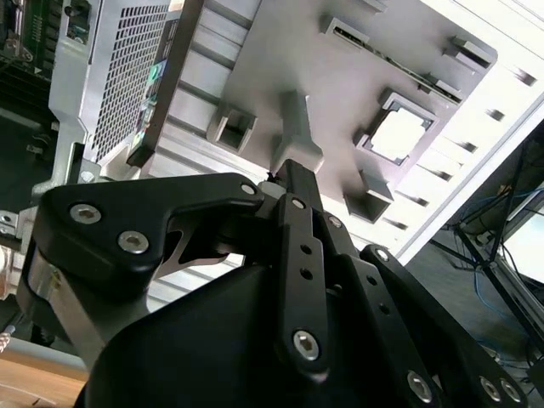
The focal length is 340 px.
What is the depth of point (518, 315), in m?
0.930
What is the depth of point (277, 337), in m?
0.063
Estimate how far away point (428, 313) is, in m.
0.096
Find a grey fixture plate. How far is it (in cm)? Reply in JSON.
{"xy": [286, 55], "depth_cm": 31.7}
